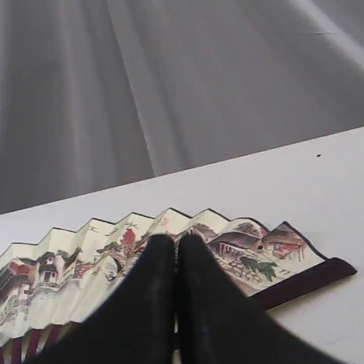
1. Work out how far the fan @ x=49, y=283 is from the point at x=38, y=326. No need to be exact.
3 inches.
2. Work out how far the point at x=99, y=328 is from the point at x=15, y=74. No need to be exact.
36 inches.
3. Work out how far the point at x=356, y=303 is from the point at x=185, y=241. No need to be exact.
13 inches.
